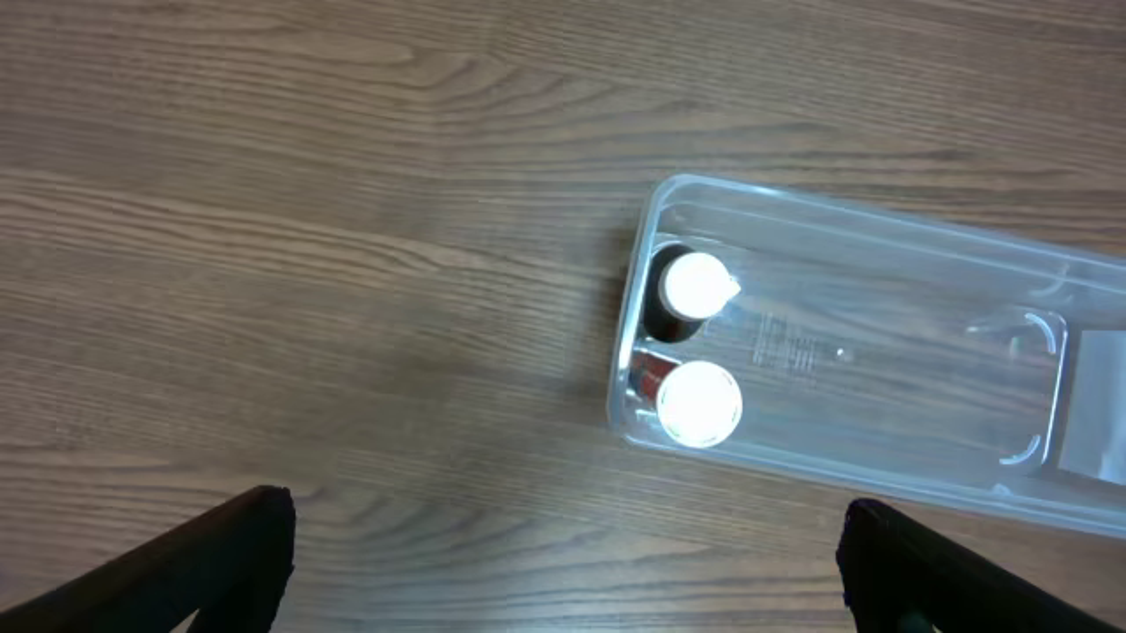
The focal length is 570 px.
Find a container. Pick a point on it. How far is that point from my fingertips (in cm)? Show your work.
Where the fingertips would meet: at (559, 520), depth ≈ 9.5 cm
Container: at (912, 334), depth ≈ 37.5 cm
Ahead = object depth - fingertip depth = 37.5 - 9.5 = 28.0 cm
Right of the fingertips ≈ 23.0 cm
Down from the fingertips ≈ -2.3 cm
Total distance = sqrt(ahead^2 + right^2 + down^2) = sqrt(28.0^2 + 23.0^2 + (-2.3)^2) = 36.3 cm
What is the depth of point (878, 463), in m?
0.373
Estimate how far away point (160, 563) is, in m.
0.067
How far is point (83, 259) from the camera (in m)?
0.352
